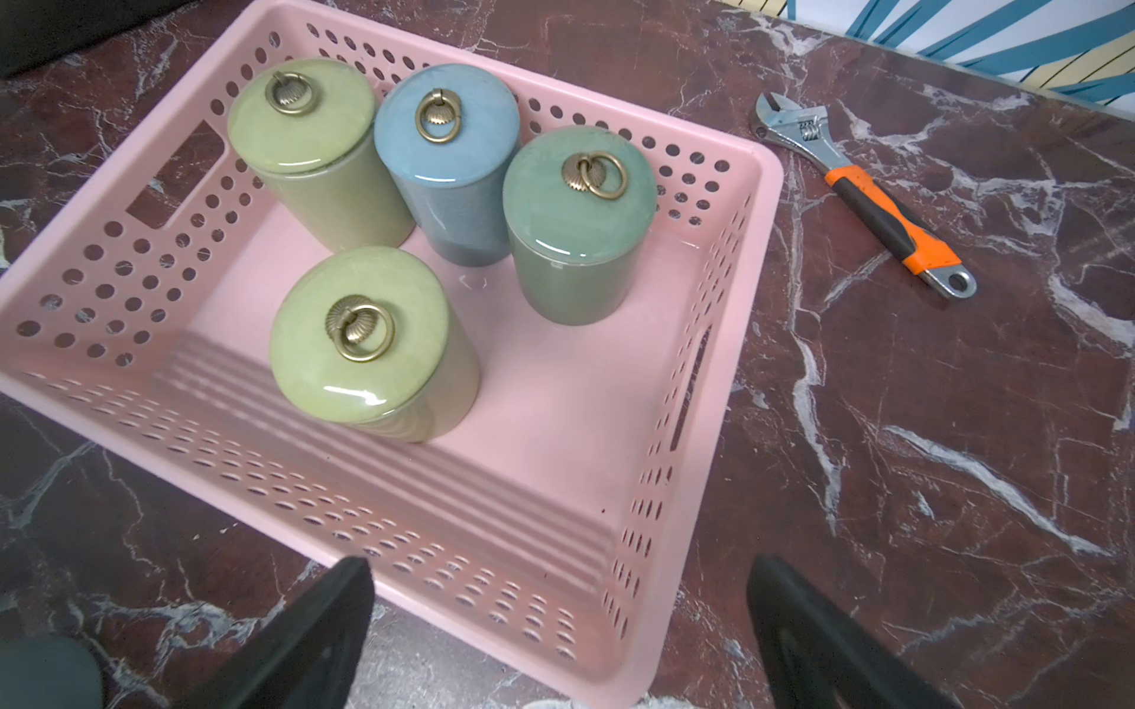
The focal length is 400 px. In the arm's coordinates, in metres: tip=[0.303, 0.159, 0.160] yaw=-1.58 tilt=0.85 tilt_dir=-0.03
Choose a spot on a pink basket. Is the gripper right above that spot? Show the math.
Pink basket: at (492, 492)
Where the gripper would land: (553, 545)
Offset right in the picture ≈ -0.037 m
Offset up in the picture ≈ 0.028 m
Picture right, in the arm's axes = (cos(yaw), sin(yaw)) = (cos(-1.58), sin(-1.58)) = (-0.009, -1.000)
Picture up, in the arm's axes = (-sin(yaw), cos(yaw)) = (1.000, -0.009)
Move = offset right × picture right + offset up × picture up = -0.037 × (-0.009, -1.000) + 0.028 × (1.000, -0.009) = (0.028, 0.037) m
Goal = tip + move = (0.303, 0.159) + (0.028, 0.037) = (0.331, 0.196) m
Length of the move = √(0.028² + 0.037²) = 0.046 m
Lined up (within 0.02 m)? 0.046 ≥ 0.02, so no
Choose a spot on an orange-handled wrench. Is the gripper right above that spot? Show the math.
Orange-handled wrench: at (872, 196)
Where the gripper would land: (553, 545)
Offset right in the picture ≈ 0.230 m
Offset up in the picture ≈ 0.220 m
Picture right, in the arm's axes = (cos(yaw), sin(yaw)) = (cos(-1.58), sin(-1.58)) = (-0.009, -1.000)
Picture up, in the arm's axes = (-sin(yaw), cos(yaw)) = (1.000, -0.009)
Move = offset right × picture right + offset up × picture up = 0.230 × (-0.009, -1.000) + 0.220 × (1.000, -0.009) = (0.218, -0.232) m
Goal = tip + move = (0.303, 0.159) + (0.218, -0.232) = (0.521, -0.073) m
Length of the move = √(0.218² + (-0.232)²) = 0.318 m
Lined up (within 0.02 m)? 0.318 ≥ 0.02, so no
